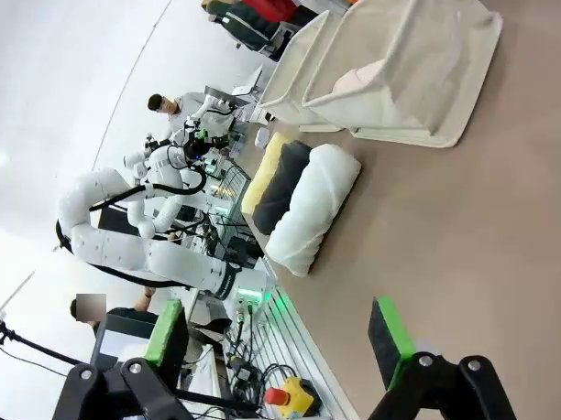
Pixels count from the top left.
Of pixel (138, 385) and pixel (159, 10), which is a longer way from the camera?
pixel (159, 10)
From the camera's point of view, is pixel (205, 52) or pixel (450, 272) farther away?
pixel (205, 52)
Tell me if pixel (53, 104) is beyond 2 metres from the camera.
yep
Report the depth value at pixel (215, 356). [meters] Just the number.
1.23
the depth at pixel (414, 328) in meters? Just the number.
0.31
